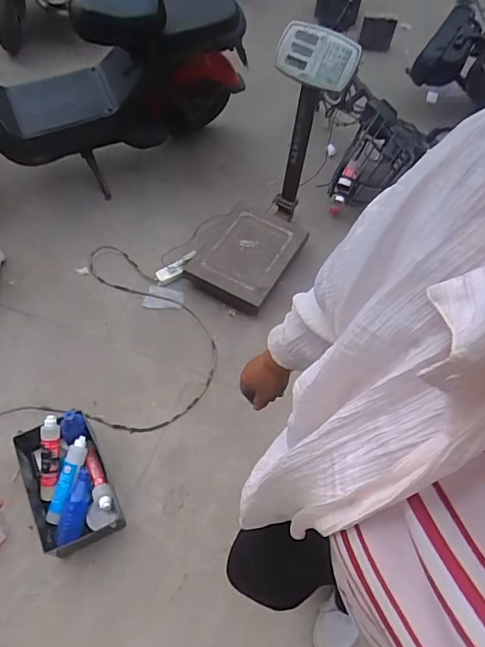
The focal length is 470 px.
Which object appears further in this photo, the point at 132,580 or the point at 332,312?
the point at 132,580

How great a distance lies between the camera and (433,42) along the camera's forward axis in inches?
93.31

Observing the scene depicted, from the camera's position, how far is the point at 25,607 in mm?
1202

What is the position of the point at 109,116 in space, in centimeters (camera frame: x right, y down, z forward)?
(-52.5, -81.7, 186.2)

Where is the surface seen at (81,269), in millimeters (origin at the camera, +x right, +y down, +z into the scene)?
(-607, -202, 1774)

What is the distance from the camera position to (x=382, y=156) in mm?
2045

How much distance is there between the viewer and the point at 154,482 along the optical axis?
54.12 inches

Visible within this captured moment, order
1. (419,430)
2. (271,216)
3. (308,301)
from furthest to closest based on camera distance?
1. (271,216)
2. (308,301)
3. (419,430)

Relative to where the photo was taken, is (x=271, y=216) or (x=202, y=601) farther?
(x=271, y=216)

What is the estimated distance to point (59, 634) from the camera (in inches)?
46.27

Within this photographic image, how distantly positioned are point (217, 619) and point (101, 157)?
5.729 ft

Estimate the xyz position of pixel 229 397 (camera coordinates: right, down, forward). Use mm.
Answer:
(-42, 237, 1519)

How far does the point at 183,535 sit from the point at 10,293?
3.391 feet

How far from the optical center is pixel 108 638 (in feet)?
3.847

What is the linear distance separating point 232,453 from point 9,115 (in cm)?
144.0

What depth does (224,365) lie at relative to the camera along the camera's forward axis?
1610mm

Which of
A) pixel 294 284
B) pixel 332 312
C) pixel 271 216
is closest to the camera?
pixel 332 312

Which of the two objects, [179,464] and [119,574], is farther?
[179,464]

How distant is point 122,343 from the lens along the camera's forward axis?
5.371 feet

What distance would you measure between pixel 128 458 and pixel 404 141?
172.6cm

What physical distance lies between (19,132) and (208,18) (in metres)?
0.858

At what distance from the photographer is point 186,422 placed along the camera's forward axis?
148.6cm

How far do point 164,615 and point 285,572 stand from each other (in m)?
0.595
